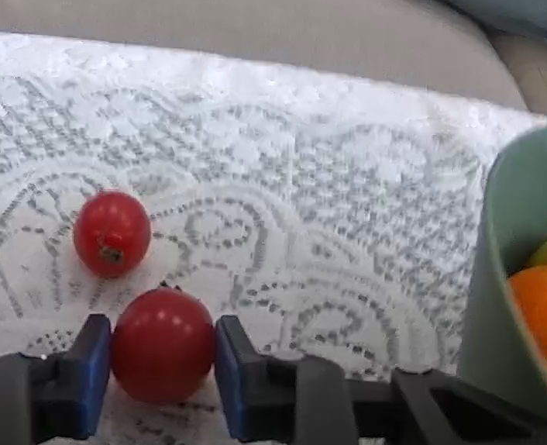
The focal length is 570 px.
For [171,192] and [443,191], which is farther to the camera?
[443,191]

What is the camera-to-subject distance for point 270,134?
0.310m

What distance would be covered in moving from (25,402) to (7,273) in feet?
0.449

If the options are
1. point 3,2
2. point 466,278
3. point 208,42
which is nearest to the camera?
point 466,278

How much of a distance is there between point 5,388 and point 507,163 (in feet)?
0.427

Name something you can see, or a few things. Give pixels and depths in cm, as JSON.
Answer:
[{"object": "green bowl", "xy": [529, 212], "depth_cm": 16.7}, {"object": "red cherry tomato", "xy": [163, 340], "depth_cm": 13.0}]

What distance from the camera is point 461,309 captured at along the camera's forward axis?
220 millimetres

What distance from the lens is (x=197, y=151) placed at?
0.286m

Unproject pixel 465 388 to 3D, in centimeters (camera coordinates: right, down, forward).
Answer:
(3.2, 2.7, 9.0)

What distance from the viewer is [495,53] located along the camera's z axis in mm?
554

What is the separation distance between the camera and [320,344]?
19.7cm

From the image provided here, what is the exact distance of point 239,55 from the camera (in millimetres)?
416

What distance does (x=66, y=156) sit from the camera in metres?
0.265

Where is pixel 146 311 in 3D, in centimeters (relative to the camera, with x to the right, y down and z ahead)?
(-2.9, 2.1, 13.4)

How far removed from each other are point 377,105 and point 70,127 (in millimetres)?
189

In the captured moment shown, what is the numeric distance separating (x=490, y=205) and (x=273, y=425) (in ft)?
0.222

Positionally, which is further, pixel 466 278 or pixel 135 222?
pixel 466 278

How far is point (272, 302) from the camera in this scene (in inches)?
8.26
